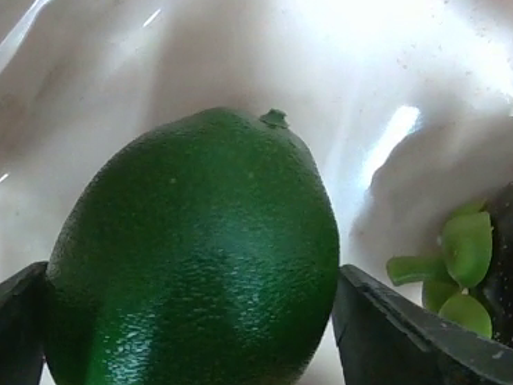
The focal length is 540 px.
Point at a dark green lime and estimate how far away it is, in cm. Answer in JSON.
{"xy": [190, 265], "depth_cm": 10.8}
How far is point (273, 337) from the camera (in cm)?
11.1
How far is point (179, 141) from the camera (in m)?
0.117
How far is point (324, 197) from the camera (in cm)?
12.7
